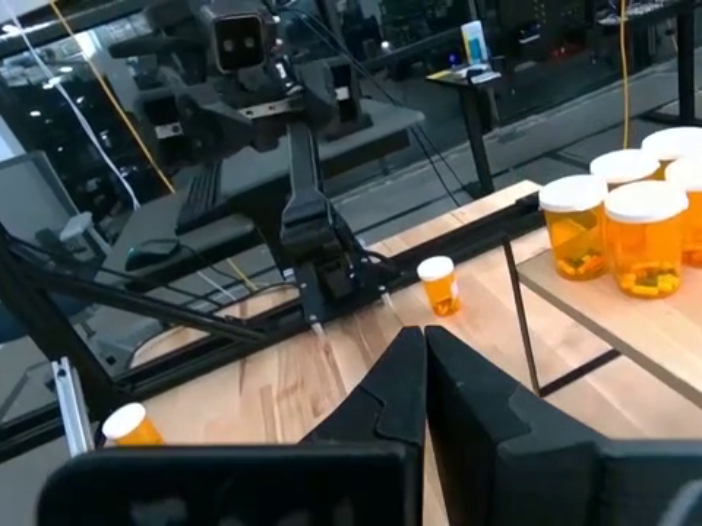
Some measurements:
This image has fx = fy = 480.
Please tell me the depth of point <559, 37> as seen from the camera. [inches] ~86.5 inches
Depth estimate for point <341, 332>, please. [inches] ~26.0 inches
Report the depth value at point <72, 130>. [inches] ~136.2 inches
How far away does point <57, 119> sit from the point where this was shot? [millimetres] ~3421 millimetres
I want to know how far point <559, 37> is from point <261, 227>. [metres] ~1.955 metres
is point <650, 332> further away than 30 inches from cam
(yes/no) No
